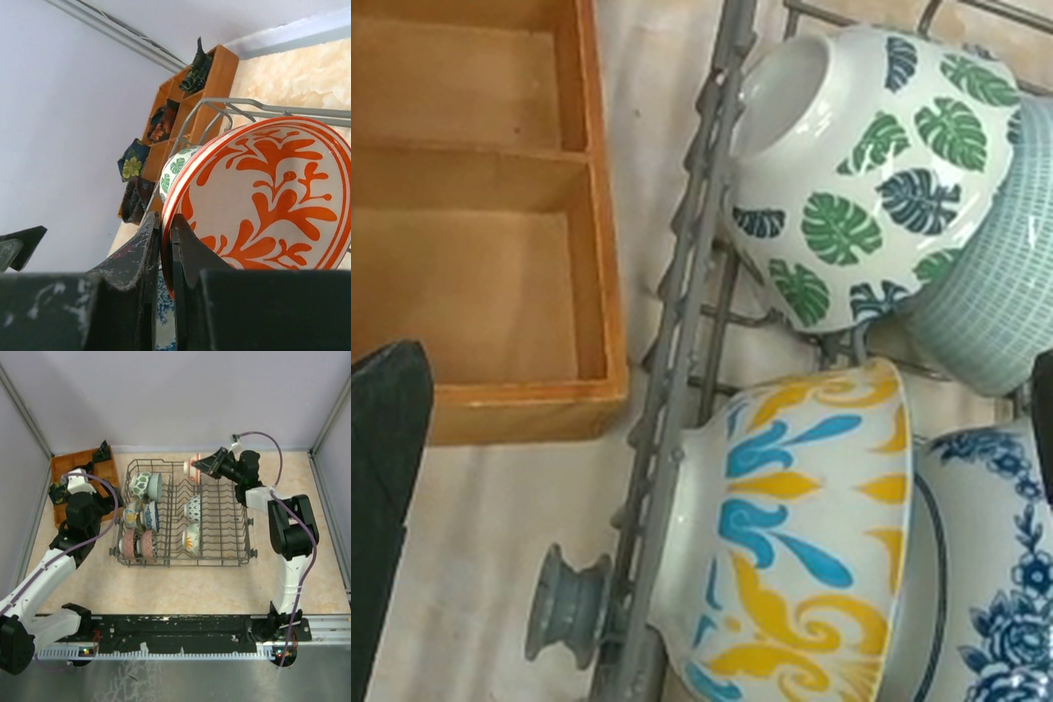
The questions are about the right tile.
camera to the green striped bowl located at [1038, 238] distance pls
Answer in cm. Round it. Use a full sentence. The estimated depth of the green striped bowl located at [1038, 238] from the camera is 32 cm.
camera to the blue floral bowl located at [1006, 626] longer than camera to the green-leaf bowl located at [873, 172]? No
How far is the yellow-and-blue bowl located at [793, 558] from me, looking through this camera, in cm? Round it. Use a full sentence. The yellow-and-blue bowl located at [793, 558] appears at a camera distance of 26 cm.
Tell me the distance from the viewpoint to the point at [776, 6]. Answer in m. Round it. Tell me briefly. The depth of the point at [776, 6] is 0.46 m.
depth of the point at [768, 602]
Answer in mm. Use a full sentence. Seen from the camera, the point at [768, 602] lies at a depth of 259 mm.
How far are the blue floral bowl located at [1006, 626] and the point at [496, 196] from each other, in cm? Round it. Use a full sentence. The distance of the blue floral bowl located at [1006, 626] from the point at [496, 196] is about 22 cm.
